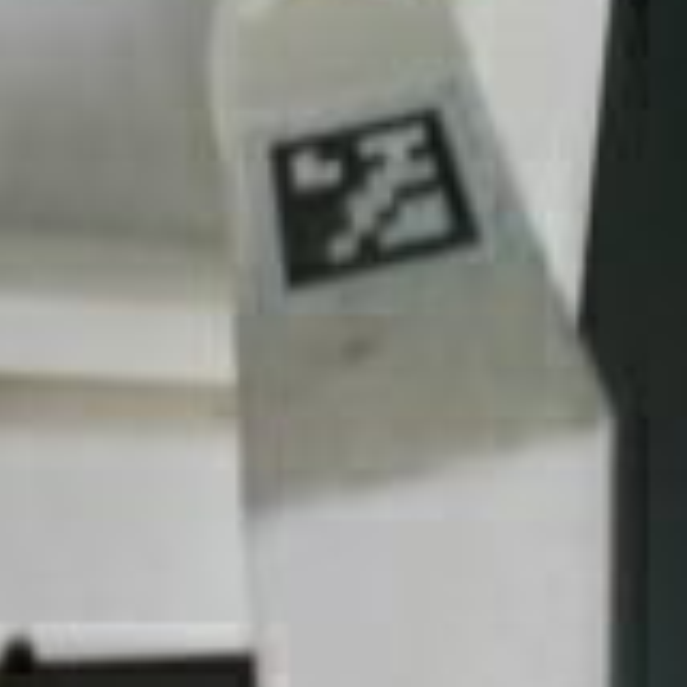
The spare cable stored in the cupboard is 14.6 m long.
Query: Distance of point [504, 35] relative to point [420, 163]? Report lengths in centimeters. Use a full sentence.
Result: The segment joining point [420, 163] and point [504, 35] has a length of 5.4 cm.
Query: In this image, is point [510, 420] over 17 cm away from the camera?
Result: No.
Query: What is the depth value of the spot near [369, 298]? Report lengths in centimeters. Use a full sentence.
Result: From the viewpoint of this photo, the spot near [369, 298] is 9.7 cm away.
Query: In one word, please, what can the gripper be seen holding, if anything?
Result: Nothing
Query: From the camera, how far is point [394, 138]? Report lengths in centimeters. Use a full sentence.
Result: Point [394, 138] has a depth from the camera of 11.4 cm.
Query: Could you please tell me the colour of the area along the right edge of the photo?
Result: Very dark, nearly black
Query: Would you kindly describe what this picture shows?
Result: It is a blurry close-up of a pale, block-like part with a square patterned marker on its sloping upper face, with other pale surfaces beside it.
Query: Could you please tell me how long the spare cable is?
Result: The spare cable is 14.6 m long.
